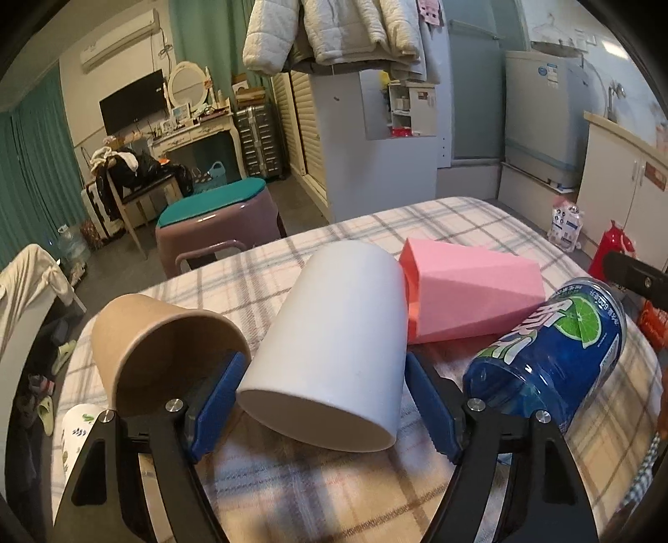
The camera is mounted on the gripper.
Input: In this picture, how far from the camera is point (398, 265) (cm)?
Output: 13.8
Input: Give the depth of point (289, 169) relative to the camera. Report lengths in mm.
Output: 2121
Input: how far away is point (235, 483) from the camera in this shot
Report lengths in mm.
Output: 105
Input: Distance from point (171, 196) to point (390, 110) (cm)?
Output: 207.0
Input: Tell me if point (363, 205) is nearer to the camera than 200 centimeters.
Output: yes
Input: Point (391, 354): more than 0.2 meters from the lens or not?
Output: no
